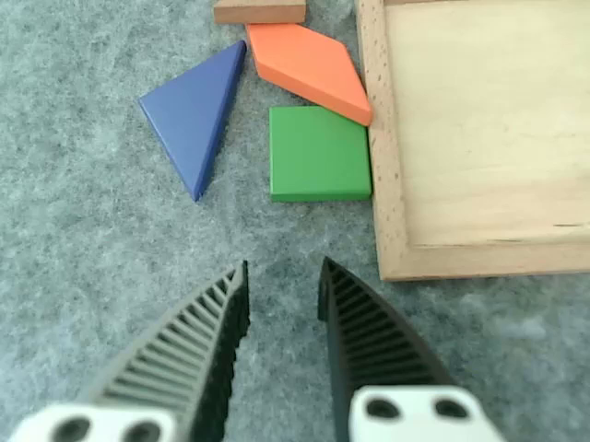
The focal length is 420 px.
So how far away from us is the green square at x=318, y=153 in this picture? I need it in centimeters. 14.4 cm.
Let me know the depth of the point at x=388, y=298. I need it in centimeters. 14.1 cm.
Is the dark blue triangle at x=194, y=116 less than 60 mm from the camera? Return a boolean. False
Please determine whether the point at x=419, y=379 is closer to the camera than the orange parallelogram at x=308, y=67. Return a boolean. True
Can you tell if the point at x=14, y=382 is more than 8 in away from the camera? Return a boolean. False
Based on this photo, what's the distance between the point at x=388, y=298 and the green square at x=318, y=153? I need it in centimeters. 5.5 cm.
